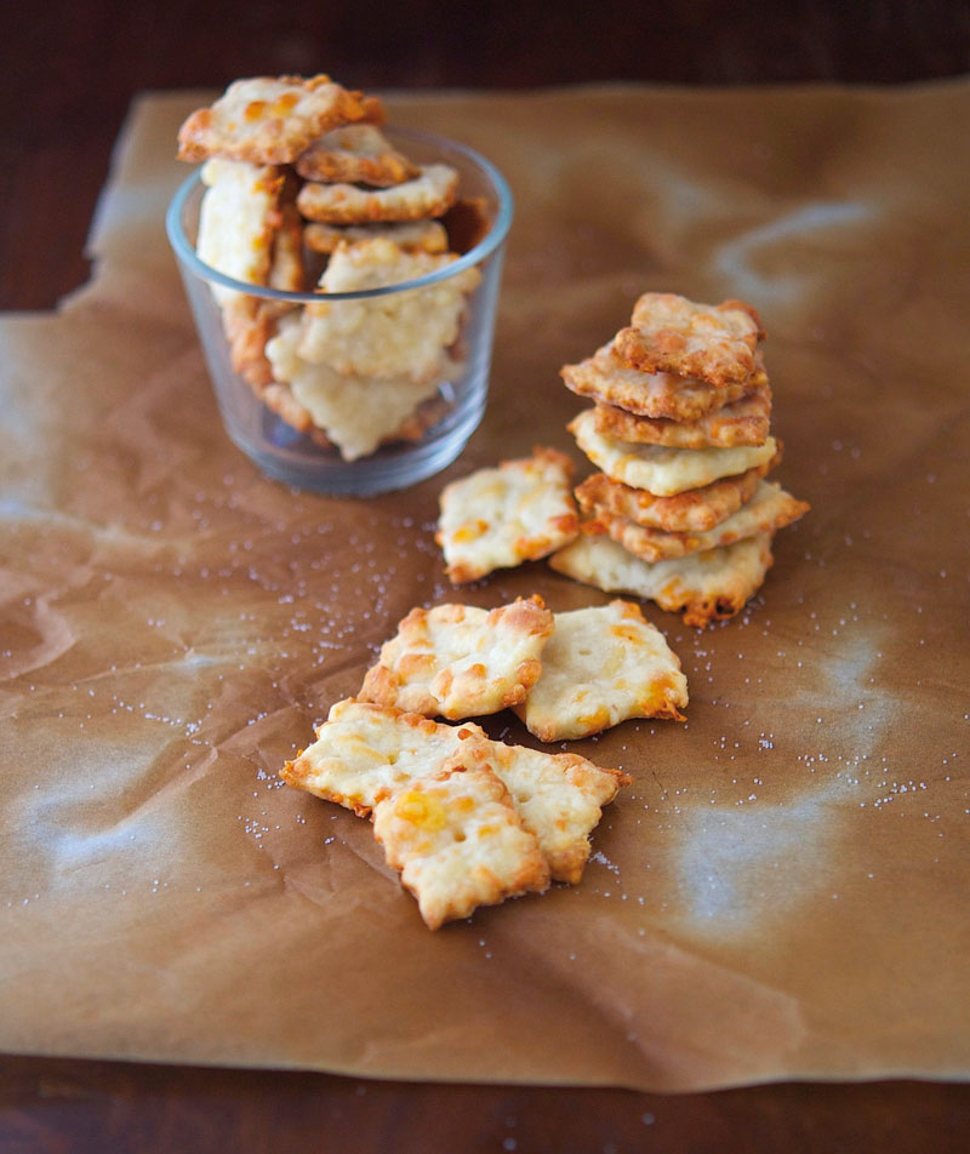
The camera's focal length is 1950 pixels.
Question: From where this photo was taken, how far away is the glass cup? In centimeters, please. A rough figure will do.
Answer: 46 cm.

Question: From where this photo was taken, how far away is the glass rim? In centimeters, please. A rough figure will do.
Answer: 44 cm.

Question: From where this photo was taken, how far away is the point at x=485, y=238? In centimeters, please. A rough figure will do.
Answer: 47 cm.

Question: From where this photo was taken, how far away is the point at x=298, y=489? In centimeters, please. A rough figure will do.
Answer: 49 cm.

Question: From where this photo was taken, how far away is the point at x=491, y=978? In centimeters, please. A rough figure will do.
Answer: 37 cm.

